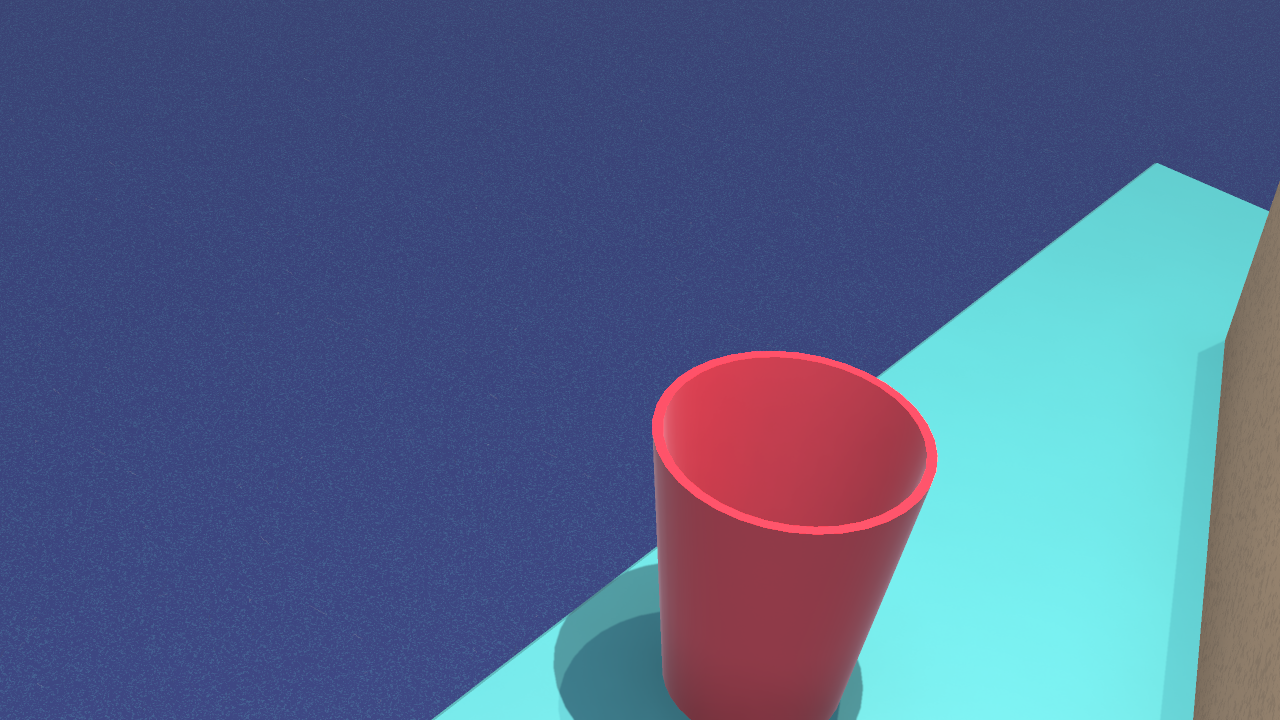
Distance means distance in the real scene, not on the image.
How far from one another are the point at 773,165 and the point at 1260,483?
2.11 meters

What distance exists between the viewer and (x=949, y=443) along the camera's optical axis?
2.250 feet

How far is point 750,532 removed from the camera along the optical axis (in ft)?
1.64

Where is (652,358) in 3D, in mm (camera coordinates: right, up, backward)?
(15, 2, -2267)

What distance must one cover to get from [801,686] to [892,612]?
0.255 ft

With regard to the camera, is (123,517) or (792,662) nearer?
(792,662)

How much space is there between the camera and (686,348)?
2.29 meters

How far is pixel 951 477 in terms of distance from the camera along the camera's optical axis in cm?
67.0

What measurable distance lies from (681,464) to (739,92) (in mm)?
2309

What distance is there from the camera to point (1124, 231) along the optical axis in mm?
815

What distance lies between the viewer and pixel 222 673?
70.95 inches

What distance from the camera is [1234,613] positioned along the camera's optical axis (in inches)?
21.97

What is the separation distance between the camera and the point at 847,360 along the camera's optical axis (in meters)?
2.30

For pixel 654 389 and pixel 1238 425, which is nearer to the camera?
pixel 1238 425

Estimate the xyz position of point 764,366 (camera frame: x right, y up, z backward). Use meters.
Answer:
(0.037, -0.002, -0.557)

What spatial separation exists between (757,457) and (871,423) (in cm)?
3.9
